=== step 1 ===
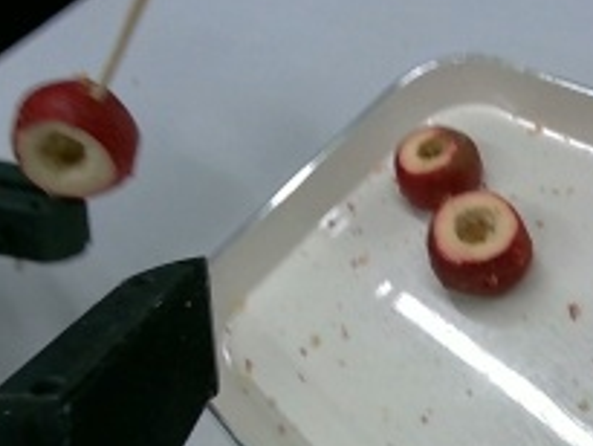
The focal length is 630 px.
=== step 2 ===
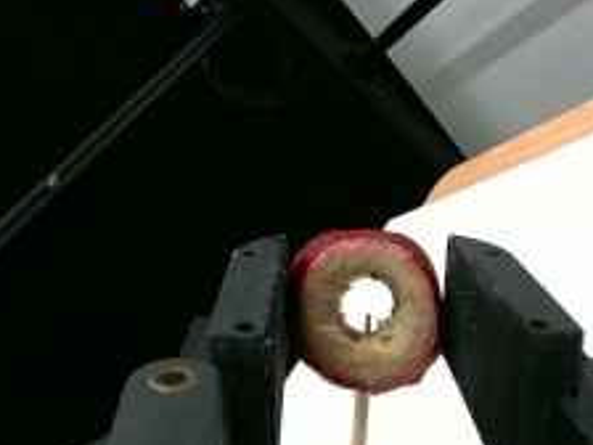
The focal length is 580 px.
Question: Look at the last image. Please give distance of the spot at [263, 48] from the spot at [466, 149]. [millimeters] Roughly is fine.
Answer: around 763 mm

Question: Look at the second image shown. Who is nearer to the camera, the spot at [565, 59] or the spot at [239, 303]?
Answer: the spot at [239, 303]

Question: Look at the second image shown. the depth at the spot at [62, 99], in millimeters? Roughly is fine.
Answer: around 1267 mm

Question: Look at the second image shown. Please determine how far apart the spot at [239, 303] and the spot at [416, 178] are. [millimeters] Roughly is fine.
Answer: around 1527 mm

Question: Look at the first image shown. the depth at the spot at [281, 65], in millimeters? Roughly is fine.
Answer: around 319 mm

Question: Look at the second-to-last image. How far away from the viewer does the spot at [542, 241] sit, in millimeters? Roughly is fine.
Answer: around 182 mm

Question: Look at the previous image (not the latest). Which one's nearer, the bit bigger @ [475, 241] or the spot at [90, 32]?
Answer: the bit bigger @ [475, 241]

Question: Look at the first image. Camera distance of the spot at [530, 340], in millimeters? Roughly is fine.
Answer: around 165 mm

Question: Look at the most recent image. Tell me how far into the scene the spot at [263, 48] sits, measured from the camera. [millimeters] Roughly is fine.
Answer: around 1518 mm

